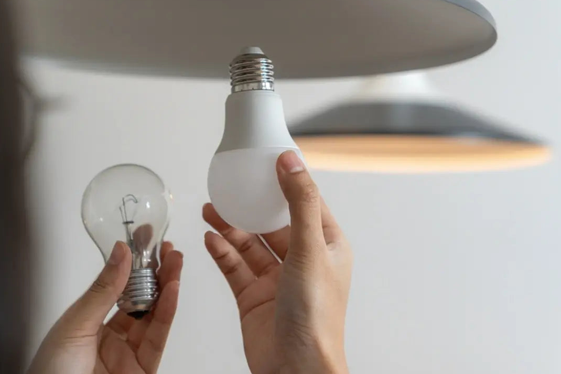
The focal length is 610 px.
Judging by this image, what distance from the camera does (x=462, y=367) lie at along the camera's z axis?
1.25 metres

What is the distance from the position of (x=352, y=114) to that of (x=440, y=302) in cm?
78

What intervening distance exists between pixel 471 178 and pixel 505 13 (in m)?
0.35

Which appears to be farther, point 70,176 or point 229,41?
point 70,176

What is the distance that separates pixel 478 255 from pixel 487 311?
0.38 feet

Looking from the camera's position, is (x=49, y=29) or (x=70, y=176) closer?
(x=49, y=29)

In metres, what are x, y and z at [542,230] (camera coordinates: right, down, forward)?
(0.55, 0.09, 1.27)

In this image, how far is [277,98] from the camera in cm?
41

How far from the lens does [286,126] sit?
16.4 inches

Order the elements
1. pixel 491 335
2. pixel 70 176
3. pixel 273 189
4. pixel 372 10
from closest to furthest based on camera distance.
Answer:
1. pixel 372 10
2. pixel 273 189
3. pixel 70 176
4. pixel 491 335

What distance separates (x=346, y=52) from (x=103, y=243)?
0.99ft

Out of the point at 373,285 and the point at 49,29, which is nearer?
the point at 49,29

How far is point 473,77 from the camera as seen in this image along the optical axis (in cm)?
127

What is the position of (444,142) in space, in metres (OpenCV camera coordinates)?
(0.17, -0.05, 0.63)

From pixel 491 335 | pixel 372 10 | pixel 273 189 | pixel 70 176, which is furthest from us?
pixel 491 335

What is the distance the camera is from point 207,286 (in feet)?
3.71

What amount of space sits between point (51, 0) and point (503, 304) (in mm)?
1141

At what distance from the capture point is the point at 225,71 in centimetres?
46

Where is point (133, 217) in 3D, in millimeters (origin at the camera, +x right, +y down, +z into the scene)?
(-136, 29, 561)

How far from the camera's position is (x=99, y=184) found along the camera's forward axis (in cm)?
55

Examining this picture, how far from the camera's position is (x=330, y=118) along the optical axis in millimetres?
576

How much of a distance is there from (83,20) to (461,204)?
102 cm

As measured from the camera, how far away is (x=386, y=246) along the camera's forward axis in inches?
48.3
